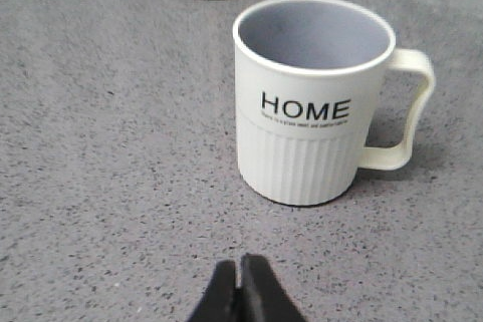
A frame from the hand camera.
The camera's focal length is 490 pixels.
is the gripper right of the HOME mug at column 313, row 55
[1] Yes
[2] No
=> 2
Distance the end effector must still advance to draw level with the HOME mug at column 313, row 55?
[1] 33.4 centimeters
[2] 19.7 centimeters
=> 2
